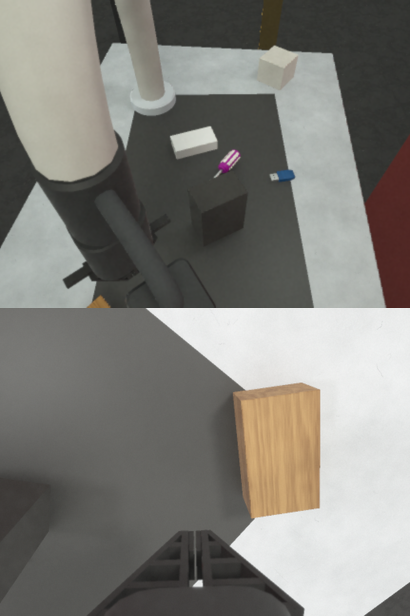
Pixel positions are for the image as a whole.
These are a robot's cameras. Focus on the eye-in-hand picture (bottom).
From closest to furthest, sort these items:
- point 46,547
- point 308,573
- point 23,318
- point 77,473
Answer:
point 23,318 < point 77,473 < point 46,547 < point 308,573

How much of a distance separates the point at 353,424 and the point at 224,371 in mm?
103

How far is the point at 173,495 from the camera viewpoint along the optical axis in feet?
0.816

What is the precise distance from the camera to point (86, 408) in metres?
0.221

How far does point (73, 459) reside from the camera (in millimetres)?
233

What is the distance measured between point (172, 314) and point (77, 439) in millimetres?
106

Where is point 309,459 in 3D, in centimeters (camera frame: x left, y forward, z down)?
(-6.7, 21.0, -0.1)

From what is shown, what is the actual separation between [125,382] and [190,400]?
0.045 metres

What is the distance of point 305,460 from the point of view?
0.688 ft

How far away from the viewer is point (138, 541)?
0.261 metres

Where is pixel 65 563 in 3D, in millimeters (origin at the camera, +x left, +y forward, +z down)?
(113, 264, 82)

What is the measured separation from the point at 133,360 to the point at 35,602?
0.218 m

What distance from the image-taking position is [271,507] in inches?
8.67

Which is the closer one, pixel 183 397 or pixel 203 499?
pixel 183 397

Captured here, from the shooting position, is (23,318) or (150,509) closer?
(23,318)

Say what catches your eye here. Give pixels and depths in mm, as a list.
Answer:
- block [279,448]: 206 mm

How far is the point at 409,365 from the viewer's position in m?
0.226

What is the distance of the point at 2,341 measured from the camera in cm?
20.3
